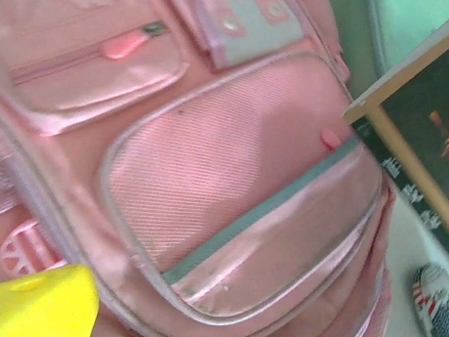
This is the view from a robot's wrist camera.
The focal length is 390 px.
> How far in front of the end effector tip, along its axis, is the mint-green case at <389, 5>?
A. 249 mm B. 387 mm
B
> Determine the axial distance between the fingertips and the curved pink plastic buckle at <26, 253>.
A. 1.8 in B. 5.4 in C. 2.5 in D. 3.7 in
D
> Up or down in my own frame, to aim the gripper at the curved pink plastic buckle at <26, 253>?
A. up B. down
B
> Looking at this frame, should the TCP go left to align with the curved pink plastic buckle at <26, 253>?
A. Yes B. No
A
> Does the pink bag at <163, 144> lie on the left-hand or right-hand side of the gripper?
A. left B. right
A
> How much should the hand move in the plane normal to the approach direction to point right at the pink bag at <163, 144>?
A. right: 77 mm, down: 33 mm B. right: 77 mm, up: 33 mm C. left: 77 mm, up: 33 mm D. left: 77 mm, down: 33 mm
D
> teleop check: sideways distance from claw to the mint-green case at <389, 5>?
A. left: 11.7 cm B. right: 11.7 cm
B
